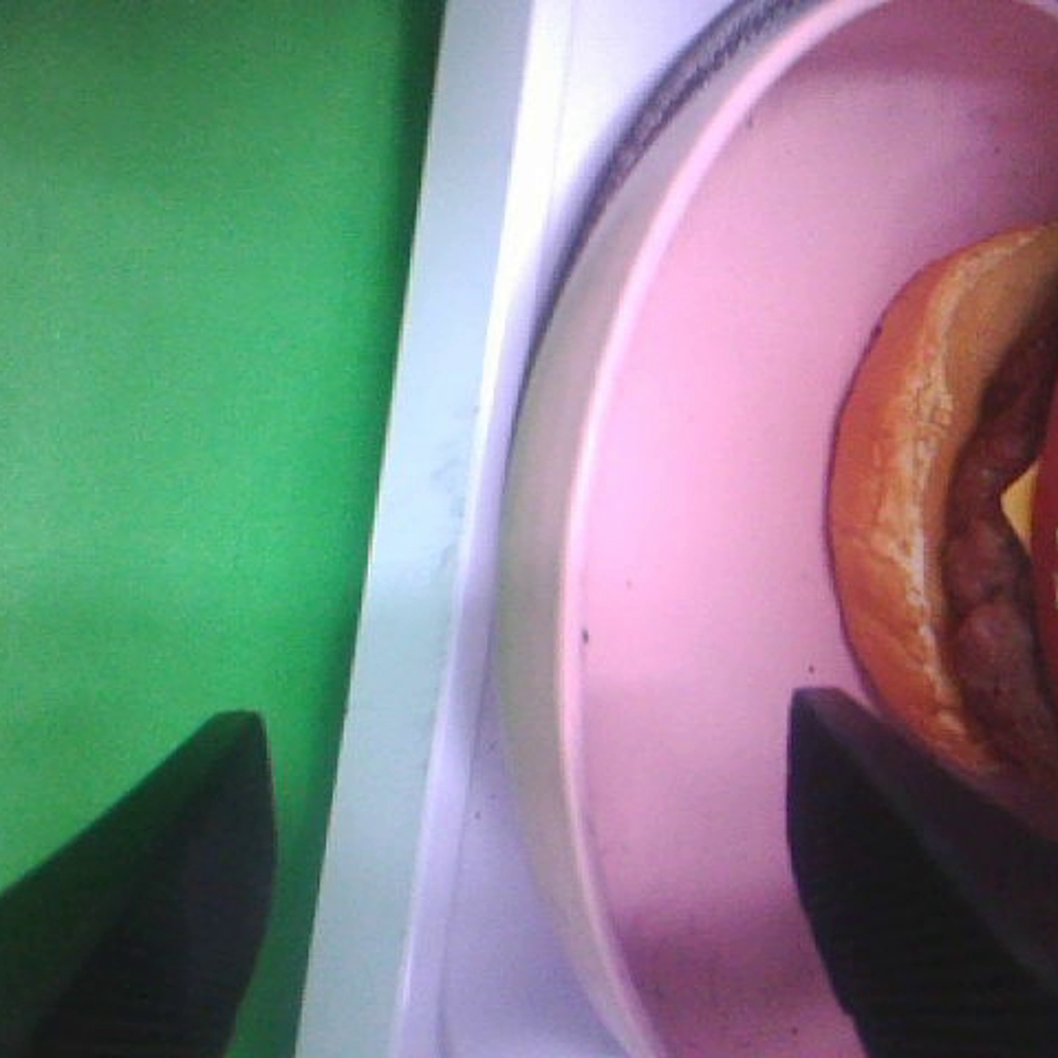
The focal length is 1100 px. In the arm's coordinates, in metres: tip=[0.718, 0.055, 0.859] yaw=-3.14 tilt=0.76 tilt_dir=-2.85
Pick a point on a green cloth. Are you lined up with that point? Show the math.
Green cloth: at (80, 331)
Where the gripper would land, going straight down: (153, 608)
Error right in the image ≈ -0.008 m
Error up in the image ≈ 0.046 m
Image right, in the arm's axes = (cos(yaw), sin(yaw)) = (cos(-3.14), sin(-3.14)) = (-1.000, -0.002)
Image up, in the arm's axes = (-sin(yaw), cos(yaw)) = (0.002, -1.000)
Move = error right × image right + error up × image up = -0.008 × (-1.000, -0.002) + 0.046 × (0.002, -1.000) = (0.008, -0.046) m
Goal = tip + move = (0.718, 0.055) + (0.008, -0.046) = (0.726, 0.009) m
Distance to move = √(0.008² + (-0.046)²) = 0.047 m
Lined up (within 0.02 m)? 0.047 ≥ 0.02, so no
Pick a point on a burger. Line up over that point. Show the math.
Burger: at (1015, 497)
Where the gripper would land, going straight down: (153, 608)
Error right in the image ≈ 0.108 m
Error up in the image ≈ 0.021 m
Image right, in the arm's axes = (cos(yaw), sin(yaw)) = (cos(-3.14), sin(-3.14)) = (-1.000, -0.002)
Image up, in the arm's axes = (-sin(yaw), cos(yaw)) = (0.002, -1.000)
Move = error right × image right + error up × image up = 0.108 × (-1.000, -0.002) + 0.021 × (0.002, -1.000) = (-0.108, -0.021) m
Goal = tip + move = (0.718, 0.055) + (-0.108, -0.021) = (0.610, 0.034) m
Distance to move = √((-0.108)² + (-0.021)²) = 0.110 m
Already lined up (within 0.02 m)? 0.110 ≥ 0.02, so no
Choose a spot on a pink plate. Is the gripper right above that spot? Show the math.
Pink plate: at (695, 554)
Where the gripper would land, going straight down: (153, 608)
Error right in the image ≈ 0.080 m
Error up in the image ≈ 0.007 m
Image right, in the arm's axes = (cos(yaw), sin(yaw)) = (cos(-3.14), sin(-3.14)) = (-1.000, -0.002)
Image up, in the arm's axes = (-sin(yaw), cos(yaw)) = (0.002, -1.000)
Move = error right × image right + error up × image up = 0.080 × (-1.000, -0.002) + 0.007 × (0.002, -1.000) = (-0.080, -0.007) m
Goal = tip + move = (0.718, 0.055) + (-0.080, -0.007) = (0.638, 0.048) m
Distance to move = √((-0.080)² + (-0.007)²) = 0.080 m
Lined up (within 0.02 m)? 0.080 ≥ 0.02, so no
